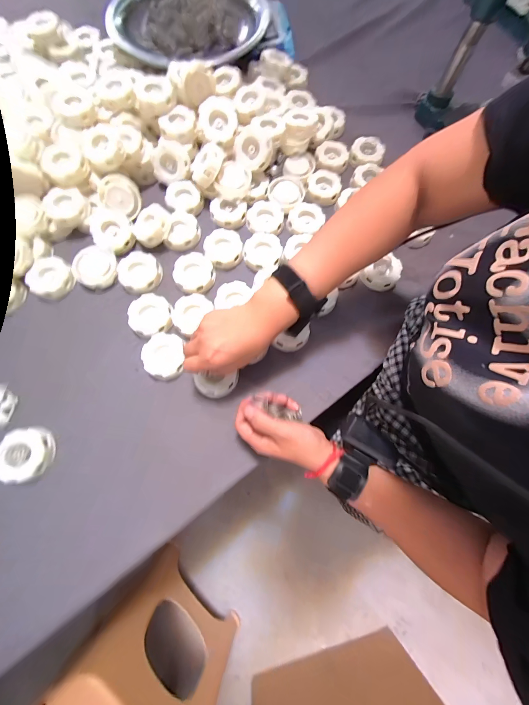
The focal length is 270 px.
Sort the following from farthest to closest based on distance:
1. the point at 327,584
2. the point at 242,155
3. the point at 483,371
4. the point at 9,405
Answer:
the point at 327,584 > the point at 242,155 > the point at 9,405 > the point at 483,371

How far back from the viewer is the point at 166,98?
1.496 ft

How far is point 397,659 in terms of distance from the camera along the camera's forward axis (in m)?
0.73

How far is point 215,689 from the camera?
614 millimetres

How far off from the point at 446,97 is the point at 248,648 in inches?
58.08

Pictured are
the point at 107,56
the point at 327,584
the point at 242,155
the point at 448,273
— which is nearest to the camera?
the point at 448,273

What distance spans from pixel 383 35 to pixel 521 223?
0.84 metres

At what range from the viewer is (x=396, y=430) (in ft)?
1.17

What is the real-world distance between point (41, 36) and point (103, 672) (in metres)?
1.19

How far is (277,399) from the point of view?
1.113 ft

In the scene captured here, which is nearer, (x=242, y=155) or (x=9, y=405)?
(x=9, y=405)

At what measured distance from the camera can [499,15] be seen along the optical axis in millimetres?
406

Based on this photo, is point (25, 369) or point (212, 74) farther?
point (212, 74)

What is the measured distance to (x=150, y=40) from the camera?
1.810ft

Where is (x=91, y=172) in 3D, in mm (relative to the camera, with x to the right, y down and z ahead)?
(-280, -291, 441)

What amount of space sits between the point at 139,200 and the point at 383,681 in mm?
1217

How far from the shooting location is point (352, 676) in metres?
0.70

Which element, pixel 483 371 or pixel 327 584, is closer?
pixel 483 371

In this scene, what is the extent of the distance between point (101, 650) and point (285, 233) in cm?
85.6

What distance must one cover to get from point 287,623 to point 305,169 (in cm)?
125.1

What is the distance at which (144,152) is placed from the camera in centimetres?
45.4

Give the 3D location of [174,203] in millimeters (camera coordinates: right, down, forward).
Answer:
(-153, -253, 463)

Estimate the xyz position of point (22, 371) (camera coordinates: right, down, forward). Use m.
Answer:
(-0.343, 0.026, 0.385)
